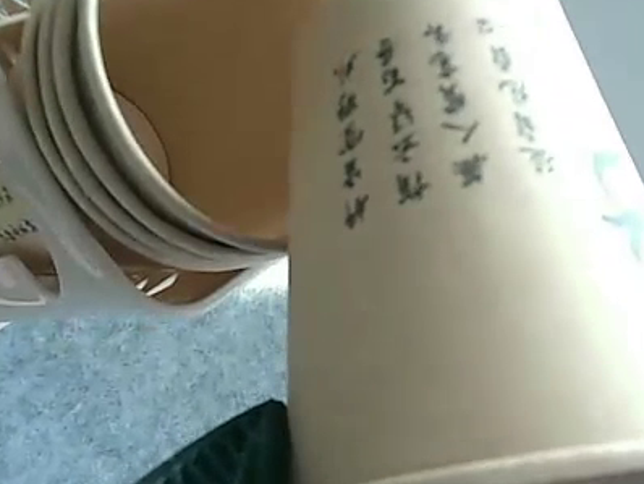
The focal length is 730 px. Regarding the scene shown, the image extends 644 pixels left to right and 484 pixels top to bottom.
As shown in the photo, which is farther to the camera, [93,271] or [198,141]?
[198,141]

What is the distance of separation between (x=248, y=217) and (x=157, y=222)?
0.040 m

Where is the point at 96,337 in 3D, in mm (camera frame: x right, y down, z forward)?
(-95, 40, 309)

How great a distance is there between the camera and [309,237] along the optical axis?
0.120 metres

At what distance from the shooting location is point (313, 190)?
0.123 metres

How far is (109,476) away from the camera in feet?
0.993

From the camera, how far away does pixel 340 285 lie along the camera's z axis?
0.109 metres

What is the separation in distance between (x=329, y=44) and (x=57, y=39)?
4.9 cm

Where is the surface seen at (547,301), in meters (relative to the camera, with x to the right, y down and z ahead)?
(0.029, 0.008, 0.095)

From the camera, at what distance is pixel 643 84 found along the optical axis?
14.23 inches

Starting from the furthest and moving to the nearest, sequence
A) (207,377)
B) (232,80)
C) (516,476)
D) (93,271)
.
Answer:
(207,377), (232,80), (93,271), (516,476)

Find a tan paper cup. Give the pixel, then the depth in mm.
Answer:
[494,254], 99 mm

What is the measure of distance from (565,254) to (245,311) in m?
0.275

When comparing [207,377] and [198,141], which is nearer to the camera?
[198,141]

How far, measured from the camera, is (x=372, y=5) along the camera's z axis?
0.434 feet

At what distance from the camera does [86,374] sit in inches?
11.95

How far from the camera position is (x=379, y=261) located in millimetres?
106
